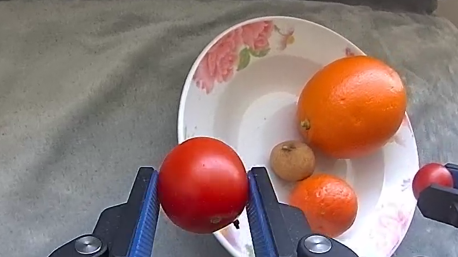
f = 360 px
Is the tomato at (201, 177) nearer to the camera than the plate, or the other way round? Answer in JSON. -> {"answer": "tomato"}
Tell me how far into the scene the grey cushion at (54, 97) sits, measured from the camera. Report lengths in cm. Answer in JSON. -> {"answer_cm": 19.7}
Please work out how wide the brown fruit at (291, 159) is. Report lengths in cm. Answer in JSON. -> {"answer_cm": 2.7}
Quick check: width of the tomato at (201, 177), in cm? Answer in JSON. -> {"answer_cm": 3.0}
